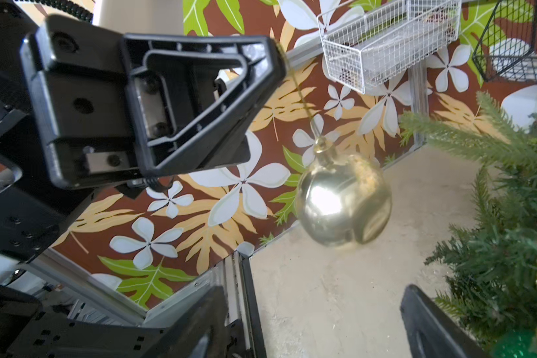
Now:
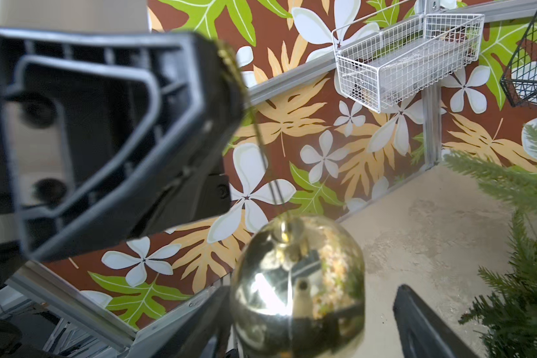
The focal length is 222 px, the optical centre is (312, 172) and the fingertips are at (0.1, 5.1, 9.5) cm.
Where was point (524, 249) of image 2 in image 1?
[484, 204]
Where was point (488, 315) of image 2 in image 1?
[447, 255]
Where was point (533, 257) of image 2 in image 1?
[491, 210]
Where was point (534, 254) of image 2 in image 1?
[492, 208]
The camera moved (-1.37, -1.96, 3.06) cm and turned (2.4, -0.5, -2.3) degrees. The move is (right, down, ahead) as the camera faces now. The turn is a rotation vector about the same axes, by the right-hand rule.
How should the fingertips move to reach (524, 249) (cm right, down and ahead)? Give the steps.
Match in image 1: (484, 204)
Lens distortion: small
Corrected for the turn = (484, 204) rotated by (-2.4, 0.5, 2.3) degrees = (487, 221)
Shift in x = 487 - 524 = -37 px
Pixels from centre = 487 - 312 = 175 px
Depth = (focal length × move right - pixels from centre × move ahead) / shift = (222 × (-1.37) - 175 × 3.06) / (-37) = (-304.14 - 535.5) / (-37) = -839.64 / (-37) = 22.7 cm
Right of the camera ≈ 21.8 cm
Down from the camera ≈ 7.4 cm
From the fingertips = (right, down, depth) - fingertips = (21.8, 7.4, 22.7) - (0.1, 5.1, 9.5) = (21.7, 2.3, 13.2) cm
Between the fingers? no
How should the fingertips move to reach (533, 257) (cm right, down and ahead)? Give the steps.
Match in image 1: (491, 210)
Lens distortion: small
Corrected for the turn = (491, 210) rotated by (-2.4, 0.5, 2.3) degrees = (494, 227)
Shift in x = 494 - 533 = -39 px
Pixels from centre = 494 - 312 = 182 px
Depth = (focal length × move right - pixels from centre × move ahead) / shift = (222 × (-1.37) - 182 × 3.06) / (-39) = (-304.14 - 556.92) / (-39) = -861.06 / (-39) = 22.1 cm
Right of the camera ≈ 22.2 cm
Down from the camera ≈ 7.9 cm
From the fingertips = (right, down, depth) - fingertips = (22.2, 7.9, 22.1) - (0.1, 5.1, 9.5) = (22.1, 2.8, 12.6) cm
Between the fingers? no
